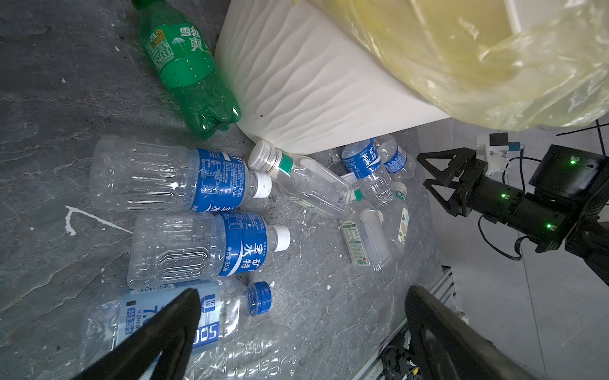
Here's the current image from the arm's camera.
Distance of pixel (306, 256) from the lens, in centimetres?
34.6 cm.
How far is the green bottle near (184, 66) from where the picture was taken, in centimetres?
21.3 cm.
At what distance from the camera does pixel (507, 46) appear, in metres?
0.089 m.
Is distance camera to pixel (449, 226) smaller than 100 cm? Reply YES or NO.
YES.
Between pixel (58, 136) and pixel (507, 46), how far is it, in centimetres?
32.5 cm.
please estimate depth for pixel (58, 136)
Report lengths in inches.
7.6 in.
